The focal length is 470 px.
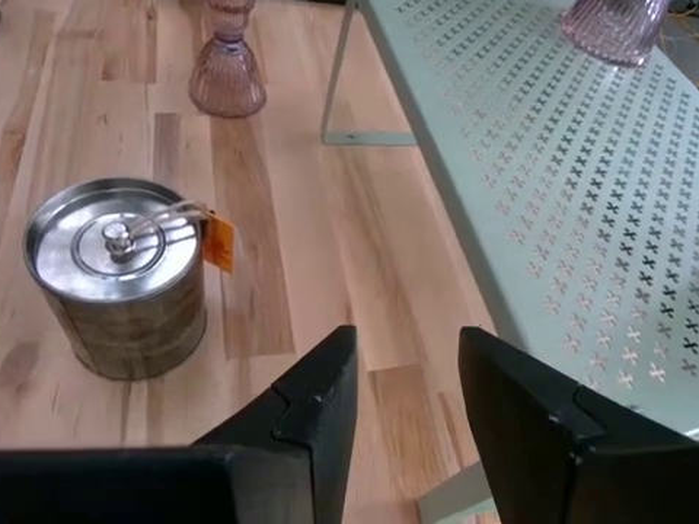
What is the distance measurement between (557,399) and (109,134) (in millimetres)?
403

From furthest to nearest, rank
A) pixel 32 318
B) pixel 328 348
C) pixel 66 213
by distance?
pixel 32 318 → pixel 66 213 → pixel 328 348

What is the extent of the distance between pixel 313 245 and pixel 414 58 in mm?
159

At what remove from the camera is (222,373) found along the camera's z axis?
29.2 centimetres

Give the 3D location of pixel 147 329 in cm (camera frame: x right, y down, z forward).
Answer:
(-10.0, 3.4, 23.7)

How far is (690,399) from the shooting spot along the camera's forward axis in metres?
0.16

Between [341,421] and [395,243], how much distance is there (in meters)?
0.31

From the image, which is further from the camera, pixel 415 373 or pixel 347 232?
pixel 347 232

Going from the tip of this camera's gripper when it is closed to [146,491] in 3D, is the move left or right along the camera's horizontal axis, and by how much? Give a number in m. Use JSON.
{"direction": "left", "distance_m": 0.031}

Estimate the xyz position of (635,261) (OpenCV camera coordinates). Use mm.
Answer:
(126, 0, 201)

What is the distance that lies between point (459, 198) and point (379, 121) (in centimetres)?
29.3

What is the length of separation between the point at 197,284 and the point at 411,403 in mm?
154

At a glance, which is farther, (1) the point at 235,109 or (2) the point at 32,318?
(1) the point at 235,109

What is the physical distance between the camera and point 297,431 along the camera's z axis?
0.199 feet

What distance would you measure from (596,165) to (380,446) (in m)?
0.20

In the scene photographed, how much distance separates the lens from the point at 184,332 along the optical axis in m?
0.27

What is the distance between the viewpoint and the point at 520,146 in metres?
0.23

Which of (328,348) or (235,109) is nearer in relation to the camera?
(328,348)

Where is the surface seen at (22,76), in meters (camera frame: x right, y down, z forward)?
(-0.270, -0.154, 0.398)

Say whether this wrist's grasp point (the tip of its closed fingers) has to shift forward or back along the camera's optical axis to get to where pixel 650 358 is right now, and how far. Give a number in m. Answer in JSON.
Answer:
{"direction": "forward", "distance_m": 0.062}

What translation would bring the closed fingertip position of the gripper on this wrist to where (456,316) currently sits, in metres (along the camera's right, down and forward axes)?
(0.065, 0.023, 0.244)

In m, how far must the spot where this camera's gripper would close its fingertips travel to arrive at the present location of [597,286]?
0.12

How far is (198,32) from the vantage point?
0.49m

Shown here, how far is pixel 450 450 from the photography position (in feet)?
0.96

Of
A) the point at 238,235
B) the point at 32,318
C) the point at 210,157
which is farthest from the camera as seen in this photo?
the point at 210,157

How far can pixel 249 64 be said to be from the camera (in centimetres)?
41.5

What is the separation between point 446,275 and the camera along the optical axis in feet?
1.22
